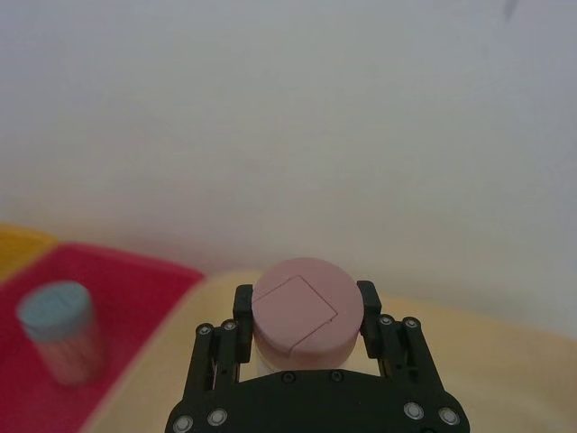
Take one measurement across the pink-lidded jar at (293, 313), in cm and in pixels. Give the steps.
Actual size ≈ 4.6 cm
Opposite edges: (253, 315), (363, 311)
Size in the image = √((363 − 253)² + (315 − 311)²) = 110 px
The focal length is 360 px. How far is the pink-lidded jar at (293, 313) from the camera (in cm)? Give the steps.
Depth = focal length × actual size ÷ size in the image = 360 × 4.6 ÷ 110 = 15.1 cm
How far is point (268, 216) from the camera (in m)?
0.391
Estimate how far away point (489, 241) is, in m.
0.334
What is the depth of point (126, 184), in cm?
42.5
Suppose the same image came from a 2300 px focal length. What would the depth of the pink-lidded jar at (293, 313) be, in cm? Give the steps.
Depth = focal length × actual size ÷ size in the image = 2300 × 4.6 ÷ 110 = 96.2 cm
